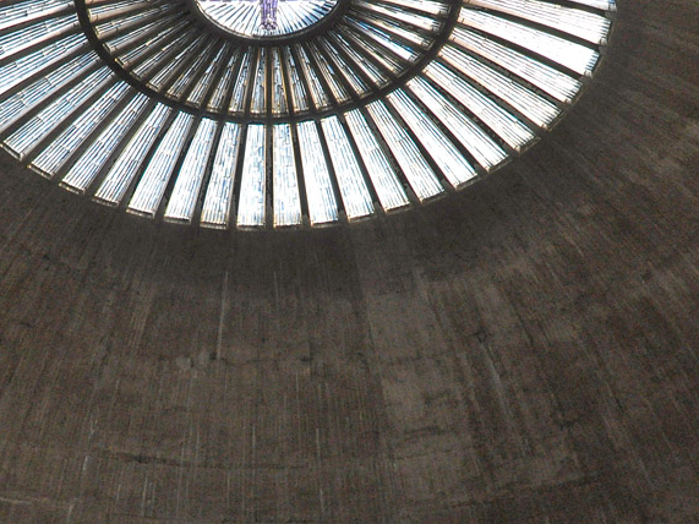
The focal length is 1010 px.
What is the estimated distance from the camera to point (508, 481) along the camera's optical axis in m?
22.2

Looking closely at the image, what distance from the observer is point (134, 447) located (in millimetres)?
22138

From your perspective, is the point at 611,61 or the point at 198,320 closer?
the point at 611,61

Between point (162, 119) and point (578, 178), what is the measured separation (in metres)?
8.35

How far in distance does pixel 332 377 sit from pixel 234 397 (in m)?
2.25

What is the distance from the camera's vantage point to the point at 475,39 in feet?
64.6

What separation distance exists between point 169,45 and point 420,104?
16.8 feet

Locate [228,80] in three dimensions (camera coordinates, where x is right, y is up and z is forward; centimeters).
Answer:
(-242, 361, 2022)

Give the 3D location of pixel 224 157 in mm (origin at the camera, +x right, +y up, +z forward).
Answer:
(-2634, 2199, 21325)

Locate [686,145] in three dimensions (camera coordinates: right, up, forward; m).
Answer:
(6.07, 2.10, 18.98)

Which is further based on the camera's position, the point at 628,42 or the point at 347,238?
the point at 347,238

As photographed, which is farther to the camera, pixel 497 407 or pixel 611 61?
pixel 497 407

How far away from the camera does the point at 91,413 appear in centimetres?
2172

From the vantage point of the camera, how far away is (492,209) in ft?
68.9

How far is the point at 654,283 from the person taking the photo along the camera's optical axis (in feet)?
66.9

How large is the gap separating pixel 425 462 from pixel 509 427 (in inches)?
79.7

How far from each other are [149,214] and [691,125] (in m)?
10.7

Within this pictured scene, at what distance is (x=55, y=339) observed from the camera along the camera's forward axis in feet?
69.1

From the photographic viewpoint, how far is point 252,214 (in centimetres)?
2184

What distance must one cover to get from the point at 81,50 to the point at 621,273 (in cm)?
1136

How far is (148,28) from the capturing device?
19230mm
